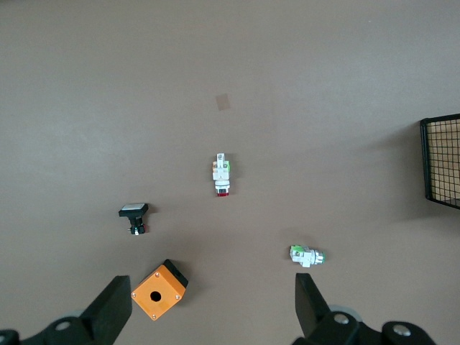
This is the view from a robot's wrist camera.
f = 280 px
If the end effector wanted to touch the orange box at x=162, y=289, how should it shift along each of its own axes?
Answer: It's 124 mm to the left, 185 mm down and 348 mm forward.
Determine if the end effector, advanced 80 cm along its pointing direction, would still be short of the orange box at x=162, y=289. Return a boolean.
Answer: False
